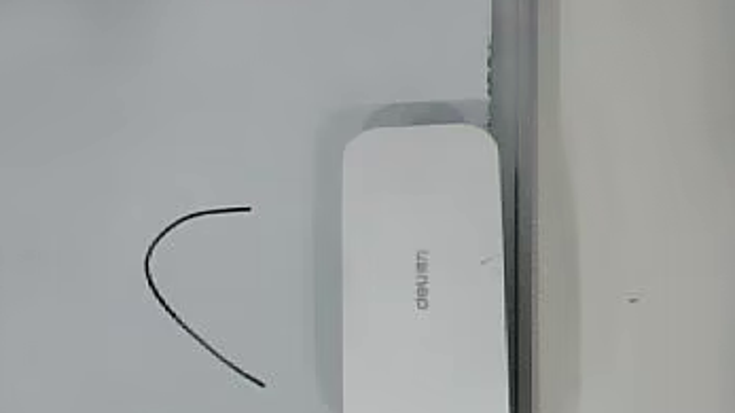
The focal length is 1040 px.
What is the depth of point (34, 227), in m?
0.433
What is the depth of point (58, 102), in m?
0.444
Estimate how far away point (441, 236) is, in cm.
41.0
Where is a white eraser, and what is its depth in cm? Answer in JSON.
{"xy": [426, 316], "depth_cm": 40.5}
